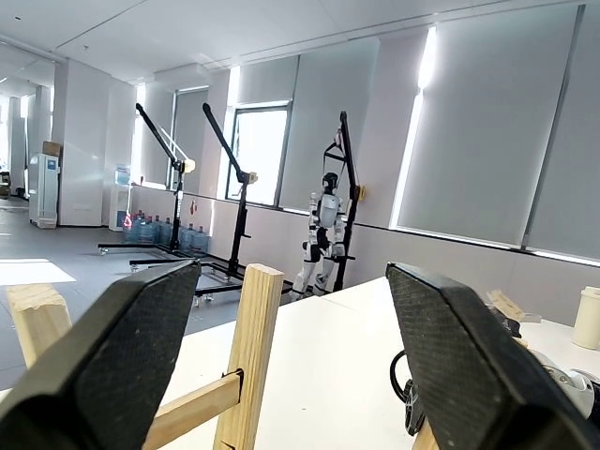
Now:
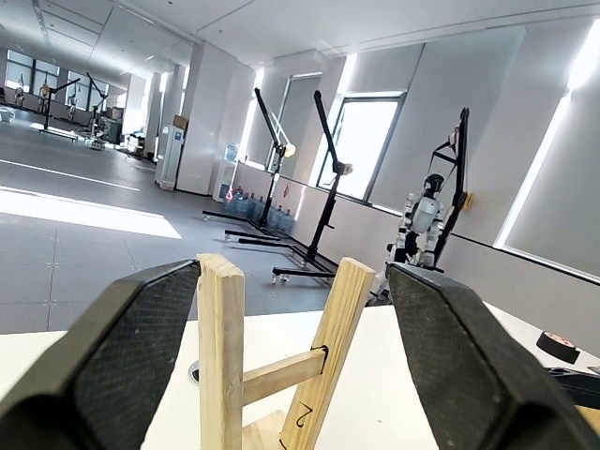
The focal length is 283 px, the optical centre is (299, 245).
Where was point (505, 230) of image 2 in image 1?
[395, 213]
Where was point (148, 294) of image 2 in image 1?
on the gripper
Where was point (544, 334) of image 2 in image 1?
hidden
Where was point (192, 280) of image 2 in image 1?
on the gripper
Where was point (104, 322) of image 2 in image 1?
on the gripper
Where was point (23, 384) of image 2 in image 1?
on the gripper
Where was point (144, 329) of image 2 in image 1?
on the gripper
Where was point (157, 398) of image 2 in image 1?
on the gripper
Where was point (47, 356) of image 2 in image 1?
on the gripper
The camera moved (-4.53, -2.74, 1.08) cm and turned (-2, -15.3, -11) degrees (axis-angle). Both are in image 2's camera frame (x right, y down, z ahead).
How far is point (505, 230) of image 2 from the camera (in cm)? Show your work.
In image 1: (395, 213)
Lens distortion: small
With the camera's turn undone = (395, 213) rotated by (2, 15.3, 11) degrees = (497, 227)
Shift in x = 497 − 505 = -8 px, too small to triangulate
Depth by eye ≈ 220.6 cm
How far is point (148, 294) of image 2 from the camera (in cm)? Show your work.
In image 1: it moves with the camera, so can't triangulate
Depth by eye ≈ 6.8 cm
